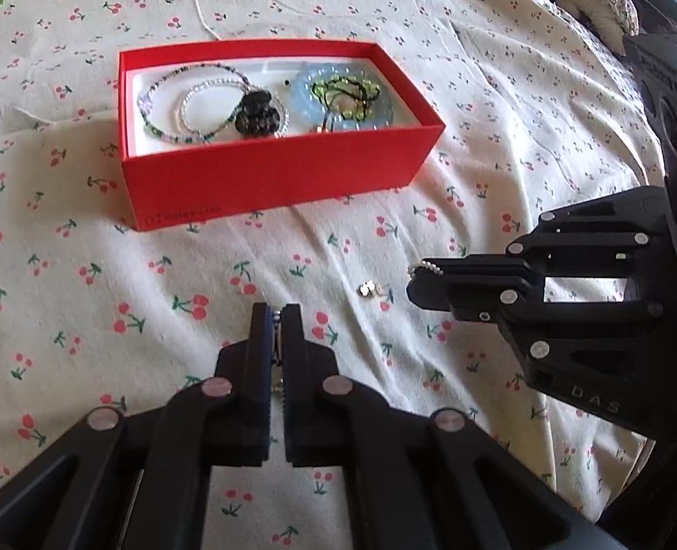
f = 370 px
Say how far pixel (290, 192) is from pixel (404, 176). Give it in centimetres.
8.0 cm
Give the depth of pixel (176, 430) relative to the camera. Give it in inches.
2.6 in
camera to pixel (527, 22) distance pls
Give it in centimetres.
41.8 cm
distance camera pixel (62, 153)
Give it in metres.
0.162 m
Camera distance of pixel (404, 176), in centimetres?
23.0 cm
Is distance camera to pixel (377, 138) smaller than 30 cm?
Yes
